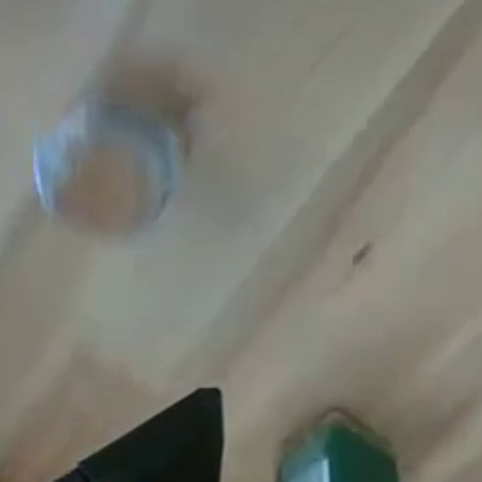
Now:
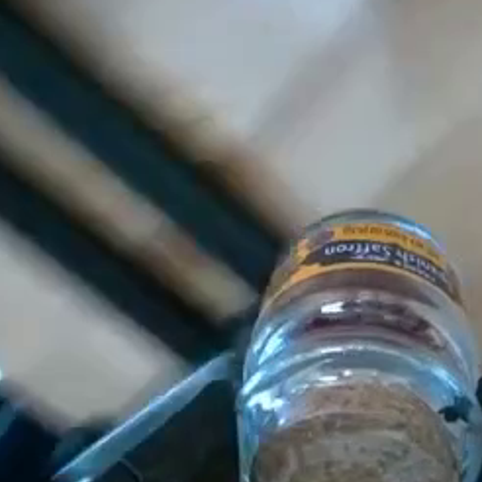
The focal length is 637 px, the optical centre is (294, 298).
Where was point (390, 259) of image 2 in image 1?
moved
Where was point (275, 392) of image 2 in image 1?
moved
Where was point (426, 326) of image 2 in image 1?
moved
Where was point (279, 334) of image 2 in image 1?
moved
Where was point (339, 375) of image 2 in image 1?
moved
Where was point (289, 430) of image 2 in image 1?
moved
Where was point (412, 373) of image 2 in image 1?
moved
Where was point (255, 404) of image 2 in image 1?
moved
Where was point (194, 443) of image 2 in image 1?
on the gripper
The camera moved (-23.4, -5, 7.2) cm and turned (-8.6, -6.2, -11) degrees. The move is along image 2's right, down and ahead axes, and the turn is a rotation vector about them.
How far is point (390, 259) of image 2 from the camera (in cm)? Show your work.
Same point in image 1: it moved, so can't triangulate
Depth ≈ 10.5 cm
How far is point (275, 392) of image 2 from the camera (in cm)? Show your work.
Same point in image 1: it moved, so can't triangulate
Depth ≈ 8.8 cm
